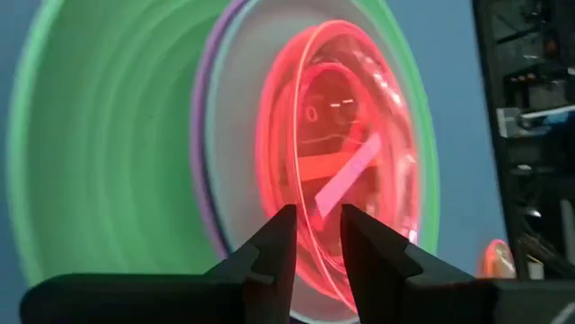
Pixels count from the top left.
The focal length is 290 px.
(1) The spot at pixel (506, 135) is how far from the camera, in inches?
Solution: The depth is 20.2 inches.
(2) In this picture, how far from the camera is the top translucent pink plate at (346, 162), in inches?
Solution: I'd estimate 7.0 inches.
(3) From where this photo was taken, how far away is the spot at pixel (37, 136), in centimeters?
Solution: 9.7 centimeters.
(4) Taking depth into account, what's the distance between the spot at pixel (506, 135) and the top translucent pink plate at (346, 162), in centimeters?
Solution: approx 48.9 centimeters
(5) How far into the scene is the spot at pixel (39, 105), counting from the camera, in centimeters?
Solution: About 9.7 centimeters.
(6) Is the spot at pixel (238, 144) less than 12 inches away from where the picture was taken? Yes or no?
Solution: yes
